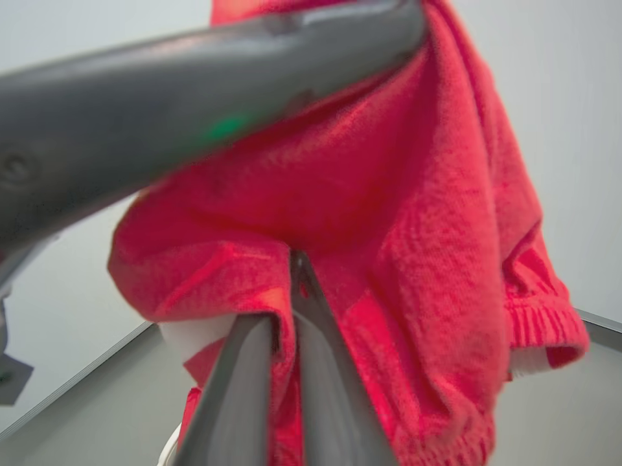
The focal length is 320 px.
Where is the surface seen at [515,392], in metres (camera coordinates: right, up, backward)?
(0.349, -0.274, -0.575)

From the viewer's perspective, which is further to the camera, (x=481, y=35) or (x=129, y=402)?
(x=129, y=402)

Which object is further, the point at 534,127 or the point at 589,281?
the point at 589,281

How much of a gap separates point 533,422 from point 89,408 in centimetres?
76.0

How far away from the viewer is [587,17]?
0.41 metres

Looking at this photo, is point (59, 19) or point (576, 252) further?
point (576, 252)

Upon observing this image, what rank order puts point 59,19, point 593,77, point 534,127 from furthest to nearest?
point 534,127, point 593,77, point 59,19

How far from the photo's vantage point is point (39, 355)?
472mm

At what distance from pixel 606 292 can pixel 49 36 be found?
0.95 m

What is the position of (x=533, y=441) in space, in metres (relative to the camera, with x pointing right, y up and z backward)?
(0.340, -0.321, -0.510)

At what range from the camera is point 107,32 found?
1.405 feet

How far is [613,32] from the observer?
410 millimetres

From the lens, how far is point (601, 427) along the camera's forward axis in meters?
0.53

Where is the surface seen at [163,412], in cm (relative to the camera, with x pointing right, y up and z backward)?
(-26.1, -32.1, -53.4)

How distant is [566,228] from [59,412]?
938 millimetres

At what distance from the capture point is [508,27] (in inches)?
18.08

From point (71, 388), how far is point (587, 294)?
3.148 ft

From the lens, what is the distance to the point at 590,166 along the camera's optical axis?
49.5 cm

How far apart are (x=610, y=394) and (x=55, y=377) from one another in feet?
3.15

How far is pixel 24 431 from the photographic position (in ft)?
1.61

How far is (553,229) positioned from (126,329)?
30.85 inches

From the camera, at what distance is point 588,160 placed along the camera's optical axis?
492 mm

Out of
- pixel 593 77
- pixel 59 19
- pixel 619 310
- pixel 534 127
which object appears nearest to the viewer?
pixel 59 19
